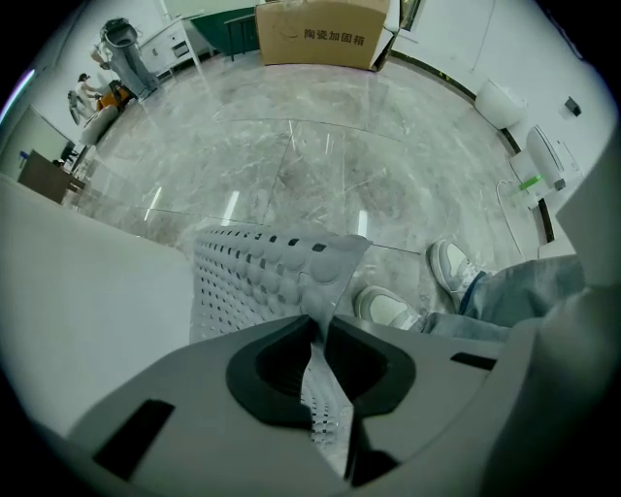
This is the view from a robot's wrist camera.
**farther from camera: the spot at pixel (418, 278) than the spot at pixel (309, 155)?**
no

**Tell me the distance between the camera and the spot at pixel (279, 150).**
around 39cm

**Has the spot at pixel (316, 117) got more than 23cm of space between it and the camera?**
yes

